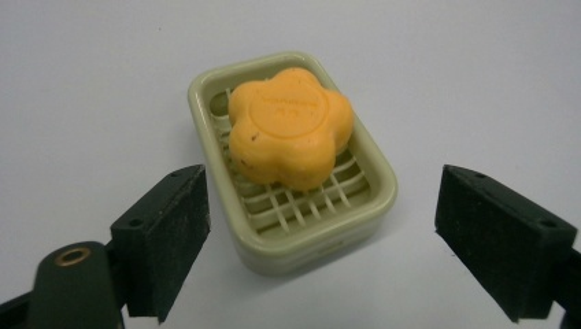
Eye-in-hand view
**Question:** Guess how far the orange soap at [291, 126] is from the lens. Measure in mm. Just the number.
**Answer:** 137

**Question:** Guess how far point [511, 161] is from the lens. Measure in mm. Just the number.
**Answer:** 197

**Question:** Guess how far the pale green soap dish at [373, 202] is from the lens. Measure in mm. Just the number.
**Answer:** 142

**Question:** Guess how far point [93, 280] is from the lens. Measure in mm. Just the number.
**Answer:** 56

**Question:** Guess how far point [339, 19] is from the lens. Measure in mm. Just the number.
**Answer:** 270

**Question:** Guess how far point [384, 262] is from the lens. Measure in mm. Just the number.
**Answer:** 159

